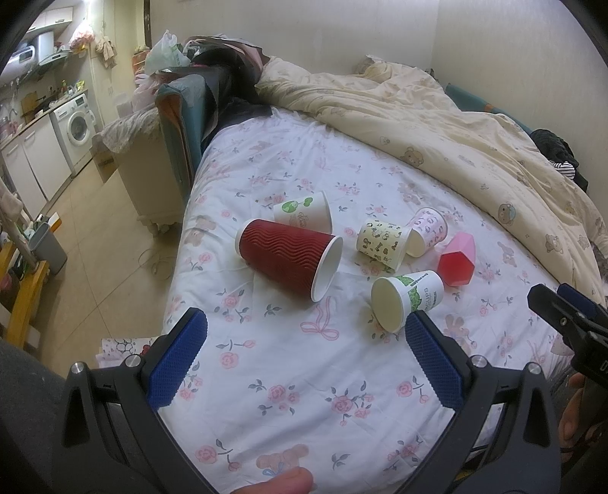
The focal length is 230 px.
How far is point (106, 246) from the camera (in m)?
0.903
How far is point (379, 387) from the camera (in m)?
0.221
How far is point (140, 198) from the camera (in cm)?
77.0
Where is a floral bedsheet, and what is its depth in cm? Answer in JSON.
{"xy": [290, 381], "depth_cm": 21.5}
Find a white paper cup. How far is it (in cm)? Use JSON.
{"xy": [398, 295], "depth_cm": 24.3}
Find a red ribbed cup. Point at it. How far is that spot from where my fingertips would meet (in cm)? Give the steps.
Where the fingertips would meet: pixel (305, 304), depth ≈ 13.1 cm
Red ribbed cup: pixel (300, 259), depth ≈ 25.6 cm
Forward = object depth − fingertip depth = 25.6 − 13.1 = 12.5 cm
Right of the fingertips ≈ -0.5 cm
Down from the fingertips ≈ -1.7 cm
Straight-line distance = √(forward² + right² + down²) = √(12.5² + (-0.5)² + (-1.7)²) = 12.6 cm
